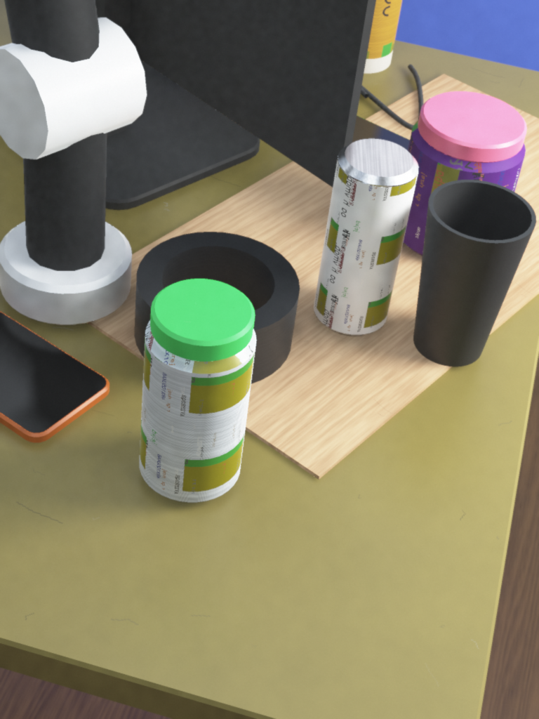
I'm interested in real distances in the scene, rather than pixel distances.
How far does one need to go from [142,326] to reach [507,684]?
973 mm

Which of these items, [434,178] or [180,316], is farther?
[434,178]

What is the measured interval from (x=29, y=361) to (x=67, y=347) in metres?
0.035

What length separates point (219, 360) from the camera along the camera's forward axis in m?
0.681

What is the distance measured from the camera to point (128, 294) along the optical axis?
2.901ft

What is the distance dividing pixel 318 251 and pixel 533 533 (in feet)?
3.199

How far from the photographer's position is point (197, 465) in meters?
0.727

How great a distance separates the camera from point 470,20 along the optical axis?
1511 mm

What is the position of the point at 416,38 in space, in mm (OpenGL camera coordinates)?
(182, 396, -1545)

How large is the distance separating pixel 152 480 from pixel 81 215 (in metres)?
0.191

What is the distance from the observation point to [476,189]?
839mm

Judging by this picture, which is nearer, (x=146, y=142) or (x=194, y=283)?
(x=194, y=283)

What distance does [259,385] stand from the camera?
0.835 meters

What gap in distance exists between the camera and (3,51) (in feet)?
2.450

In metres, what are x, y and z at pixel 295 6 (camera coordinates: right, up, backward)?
(0.017, 0.236, -0.835)

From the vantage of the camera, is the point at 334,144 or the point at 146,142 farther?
the point at 146,142

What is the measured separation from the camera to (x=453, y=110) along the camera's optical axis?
3.018ft
